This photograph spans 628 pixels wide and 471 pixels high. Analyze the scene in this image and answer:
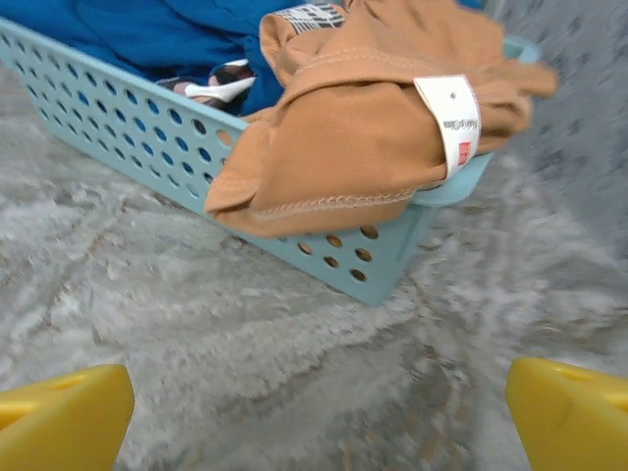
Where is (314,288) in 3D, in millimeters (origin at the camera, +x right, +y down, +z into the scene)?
(0, 28, 204)

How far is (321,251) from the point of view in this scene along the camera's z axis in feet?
0.61

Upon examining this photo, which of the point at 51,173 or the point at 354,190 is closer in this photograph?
the point at 354,190

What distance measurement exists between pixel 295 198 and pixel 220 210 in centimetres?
3.5

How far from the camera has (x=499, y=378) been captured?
178 mm

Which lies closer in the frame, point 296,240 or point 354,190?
point 354,190

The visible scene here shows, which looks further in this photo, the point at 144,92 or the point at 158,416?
the point at 144,92

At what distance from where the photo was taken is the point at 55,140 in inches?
10.71

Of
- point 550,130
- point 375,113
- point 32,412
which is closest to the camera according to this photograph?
point 32,412

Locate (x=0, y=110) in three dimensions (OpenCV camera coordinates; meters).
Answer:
(-0.242, -0.097, 0.292)

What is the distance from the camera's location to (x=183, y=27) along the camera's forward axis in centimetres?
20.4

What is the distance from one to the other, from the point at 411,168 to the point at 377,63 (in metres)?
0.04

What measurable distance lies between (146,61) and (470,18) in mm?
201

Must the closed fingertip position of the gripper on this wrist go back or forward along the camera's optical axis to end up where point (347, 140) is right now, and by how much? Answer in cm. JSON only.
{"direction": "forward", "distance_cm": 2.3}

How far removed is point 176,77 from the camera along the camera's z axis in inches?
7.82

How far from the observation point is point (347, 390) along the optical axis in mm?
167

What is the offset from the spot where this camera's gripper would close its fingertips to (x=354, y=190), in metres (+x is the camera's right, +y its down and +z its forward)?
(0.011, -0.049, 0.026)

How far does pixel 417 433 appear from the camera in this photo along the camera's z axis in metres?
0.16

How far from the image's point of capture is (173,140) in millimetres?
191

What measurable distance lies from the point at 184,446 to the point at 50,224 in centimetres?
15.3

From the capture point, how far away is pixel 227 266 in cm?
20.9

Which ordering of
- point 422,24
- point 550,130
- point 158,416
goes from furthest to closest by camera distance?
point 550,130 → point 422,24 → point 158,416

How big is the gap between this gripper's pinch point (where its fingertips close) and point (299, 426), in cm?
7.5

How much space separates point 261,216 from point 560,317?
6.91 inches

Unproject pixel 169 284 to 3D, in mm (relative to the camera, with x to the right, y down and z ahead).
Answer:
(-75, 25, 197)

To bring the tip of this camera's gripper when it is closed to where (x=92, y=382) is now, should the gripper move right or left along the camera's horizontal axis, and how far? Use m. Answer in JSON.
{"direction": "left", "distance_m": 0.049}

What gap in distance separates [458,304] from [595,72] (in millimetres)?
253
